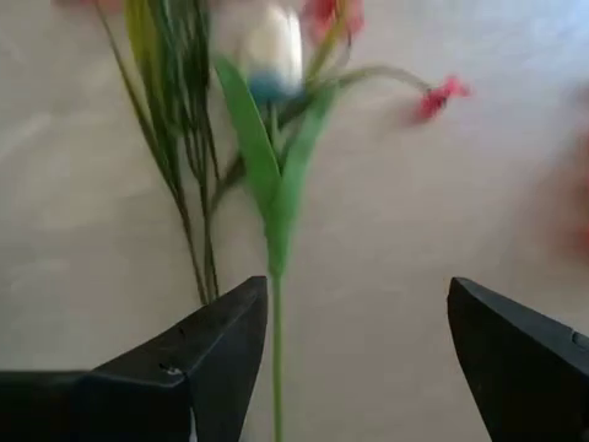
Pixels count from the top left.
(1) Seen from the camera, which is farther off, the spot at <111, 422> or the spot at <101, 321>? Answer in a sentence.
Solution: It would be the spot at <101, 321>.
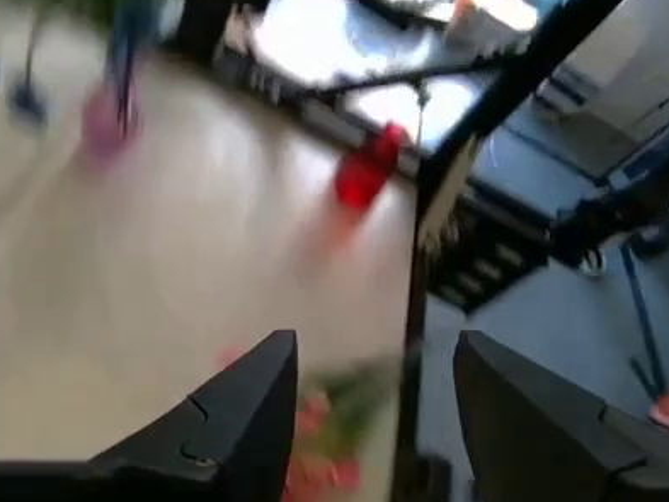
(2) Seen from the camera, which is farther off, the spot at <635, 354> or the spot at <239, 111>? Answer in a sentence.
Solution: It would be the spot at <635, 354>.
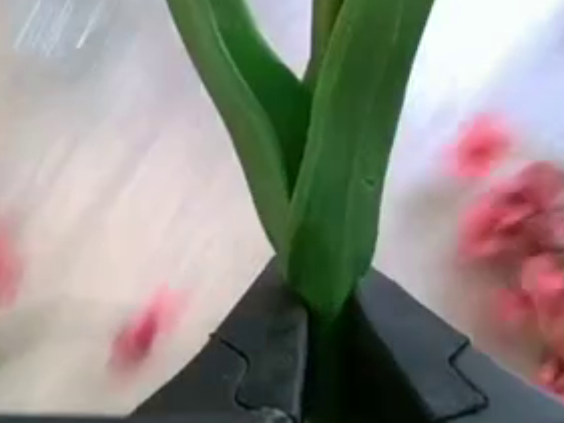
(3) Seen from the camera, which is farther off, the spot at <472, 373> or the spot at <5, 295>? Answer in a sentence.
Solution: It would be the spot at <5, 295>.
